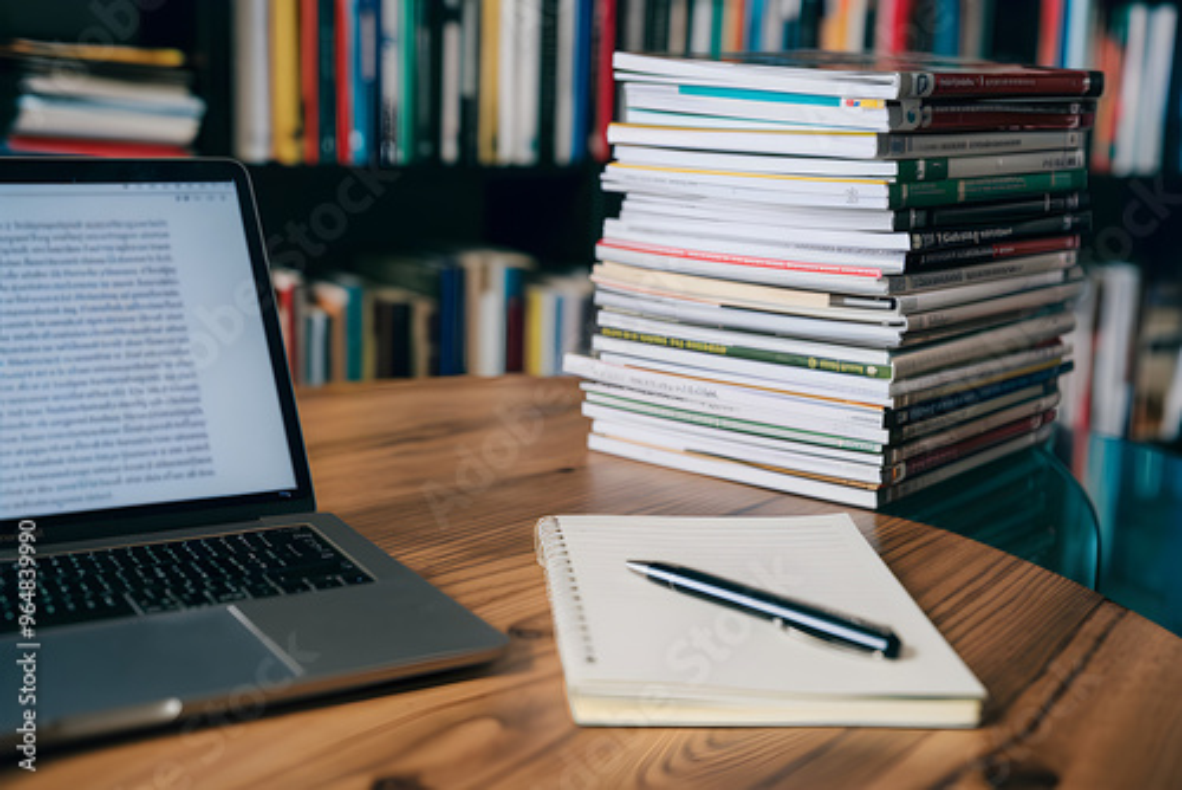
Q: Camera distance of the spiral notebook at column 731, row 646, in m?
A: 0.778 m.
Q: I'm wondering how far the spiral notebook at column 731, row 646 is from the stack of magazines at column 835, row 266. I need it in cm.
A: Approximately 28.3 cm.
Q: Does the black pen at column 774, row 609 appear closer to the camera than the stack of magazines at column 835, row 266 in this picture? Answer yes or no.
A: yes
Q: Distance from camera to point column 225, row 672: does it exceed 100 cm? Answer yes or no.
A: no
